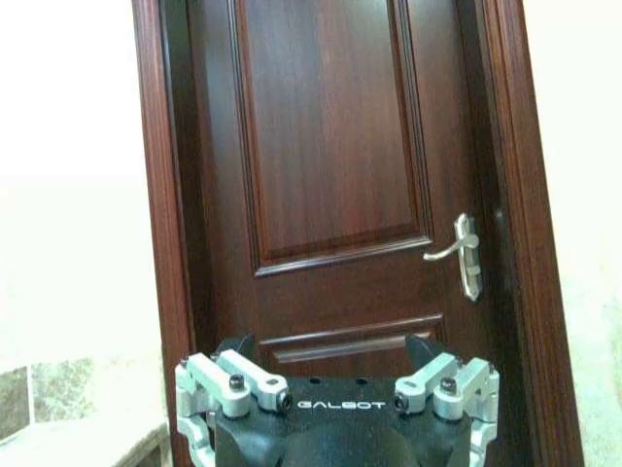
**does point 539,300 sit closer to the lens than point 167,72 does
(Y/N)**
Y

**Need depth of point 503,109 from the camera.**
61.8 centimetres.

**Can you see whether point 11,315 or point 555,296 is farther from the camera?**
Point 11,315 lies farther out.

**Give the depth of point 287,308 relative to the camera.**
Approximately 79.9 centimetres.

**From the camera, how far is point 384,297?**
The depth is 75.8 centimetres.

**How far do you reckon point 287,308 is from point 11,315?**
~68.6 centimetres

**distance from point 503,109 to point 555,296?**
Around 28.6 centimetres, point to point.

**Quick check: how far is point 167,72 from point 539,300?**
My estimate is 89.5 centimetres.

